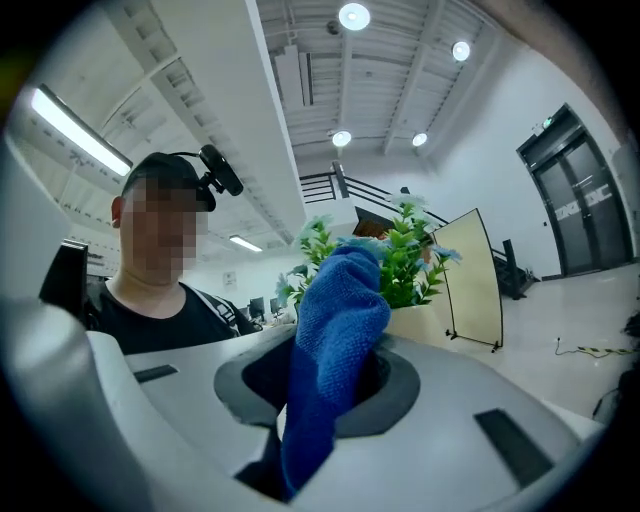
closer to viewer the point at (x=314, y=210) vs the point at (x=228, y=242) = The point at (x=314, y=210).
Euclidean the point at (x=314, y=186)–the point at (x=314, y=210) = 0.94m.
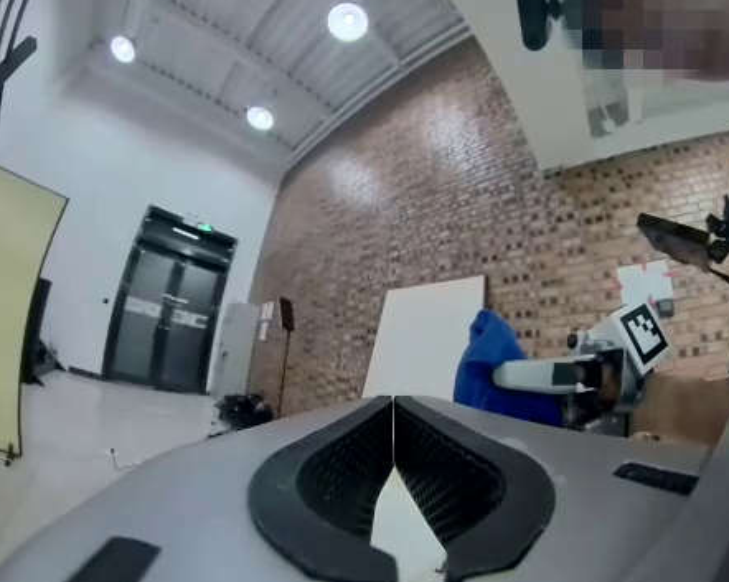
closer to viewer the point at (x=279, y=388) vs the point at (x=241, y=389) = The point at (x=279, y=388).
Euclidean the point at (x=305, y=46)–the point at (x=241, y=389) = 6.24m.
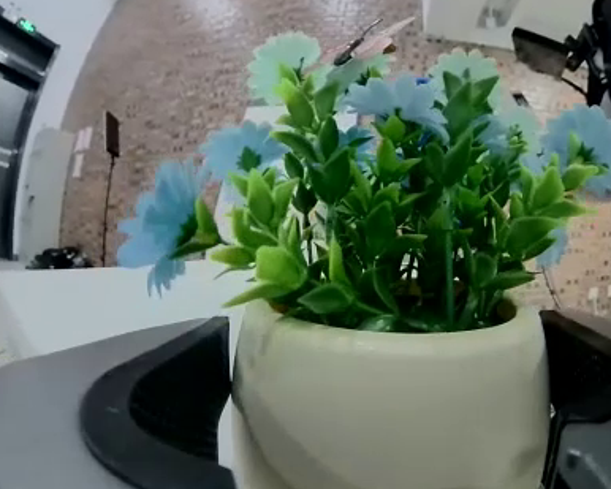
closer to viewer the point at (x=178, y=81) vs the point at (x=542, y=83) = The point at (x=542, y=83).
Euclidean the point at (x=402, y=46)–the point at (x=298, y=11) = 1.11m.
